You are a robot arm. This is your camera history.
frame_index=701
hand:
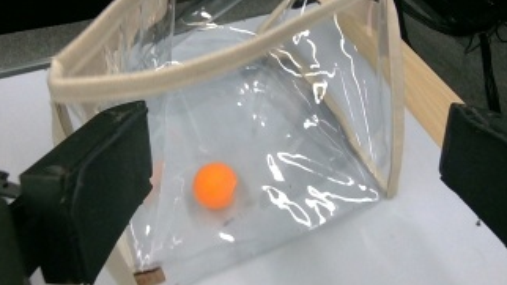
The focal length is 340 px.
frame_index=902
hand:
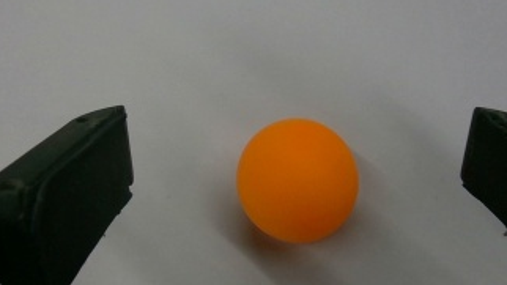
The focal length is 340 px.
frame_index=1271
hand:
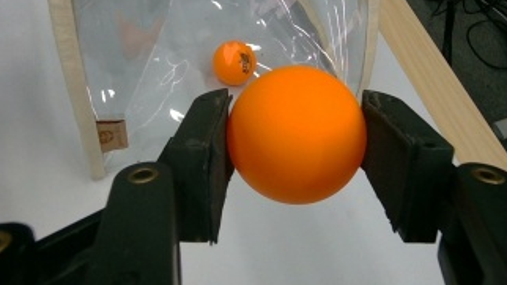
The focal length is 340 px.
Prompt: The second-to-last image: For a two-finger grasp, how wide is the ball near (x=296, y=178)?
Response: roughly 3.9 cm

